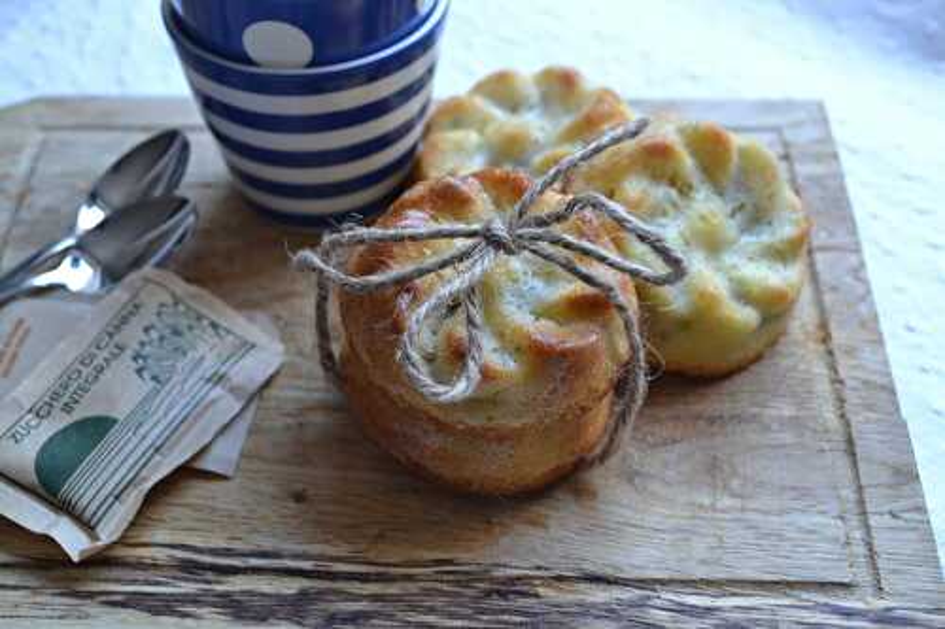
> From where this photo was taken, how far away is the jute twine bow in centimeters? Reply in plain English.
Roughly 39.4 cm from the viewpoint.
> What is the depth value of the golden brown cake at pixel (520, 350) in centimeters? Reply in plain English.
The depth is 39.8 cm.
> Distance, the spot at pixel (692, 289) to the golden brown cake at pixel (520, 350) in centimeters? Reply in plain English.
Somewhere around 5.7 cm.
> What depth does the camera see the spot at pixel (337, 34) at in centimeters? Reply in plain English.
About 43.8 cm.
